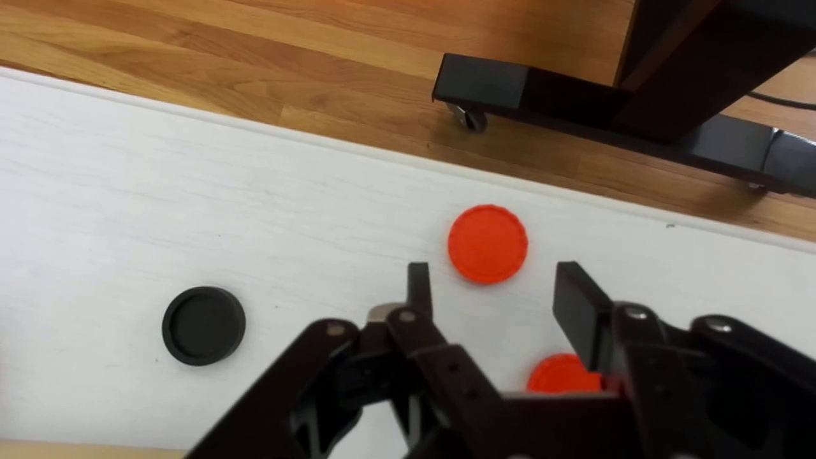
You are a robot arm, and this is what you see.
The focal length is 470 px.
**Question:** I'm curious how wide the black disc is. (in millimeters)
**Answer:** 32 mm

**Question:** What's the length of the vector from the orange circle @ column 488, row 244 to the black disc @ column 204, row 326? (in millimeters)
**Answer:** 117 mm

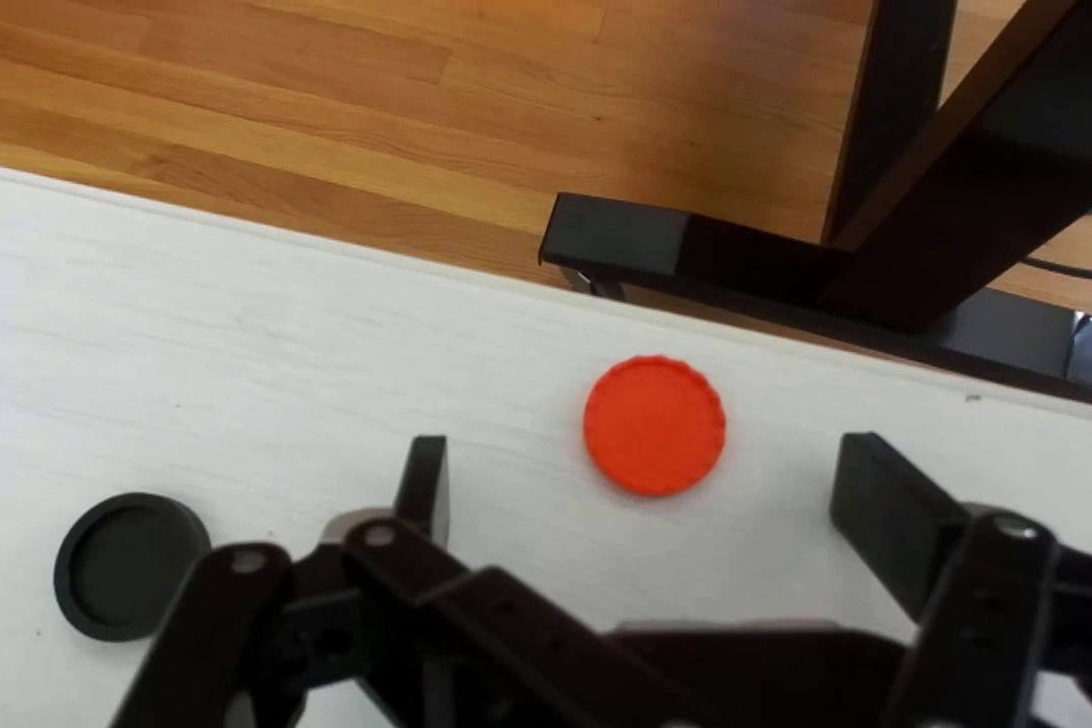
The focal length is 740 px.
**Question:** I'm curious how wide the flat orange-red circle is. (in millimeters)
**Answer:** 32 mm

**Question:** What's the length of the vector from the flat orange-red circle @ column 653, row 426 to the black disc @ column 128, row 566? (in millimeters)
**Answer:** 118 mm

